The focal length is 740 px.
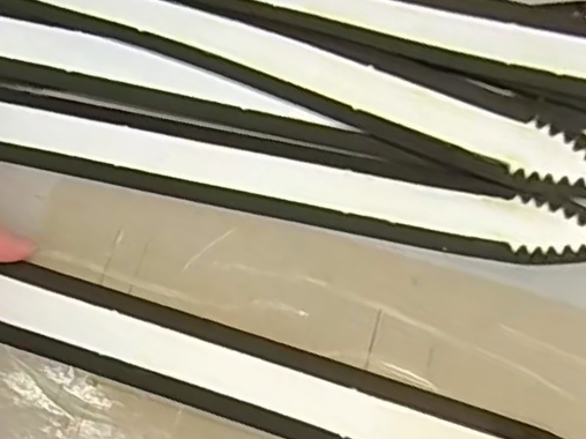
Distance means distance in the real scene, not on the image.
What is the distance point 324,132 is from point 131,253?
0.099 meters

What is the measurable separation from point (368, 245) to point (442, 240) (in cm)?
3.1

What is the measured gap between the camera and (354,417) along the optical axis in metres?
0.301

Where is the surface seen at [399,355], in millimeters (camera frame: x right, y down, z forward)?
(41, 55, 315)

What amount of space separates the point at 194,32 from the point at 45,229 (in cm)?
11.0

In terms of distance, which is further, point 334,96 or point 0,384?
point 334,96

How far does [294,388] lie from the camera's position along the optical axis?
30.2cm

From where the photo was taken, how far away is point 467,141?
33.6cm

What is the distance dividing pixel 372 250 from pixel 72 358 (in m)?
0.133

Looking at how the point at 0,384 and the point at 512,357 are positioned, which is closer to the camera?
the point at 0,384

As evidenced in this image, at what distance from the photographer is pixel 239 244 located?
316 mm

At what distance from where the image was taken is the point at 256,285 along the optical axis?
312 mm

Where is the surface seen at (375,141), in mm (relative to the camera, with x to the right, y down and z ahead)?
(33, -33, 334)

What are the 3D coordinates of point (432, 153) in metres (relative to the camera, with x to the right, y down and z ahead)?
(0.056, -0.028, 0.336)

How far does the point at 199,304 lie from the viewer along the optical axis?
30.8cm

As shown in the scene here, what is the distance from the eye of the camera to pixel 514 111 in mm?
338

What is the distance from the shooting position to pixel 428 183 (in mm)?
337

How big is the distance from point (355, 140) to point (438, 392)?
0.109m

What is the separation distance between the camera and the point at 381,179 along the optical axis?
0.335 m

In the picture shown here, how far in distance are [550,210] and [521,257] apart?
0.076ft
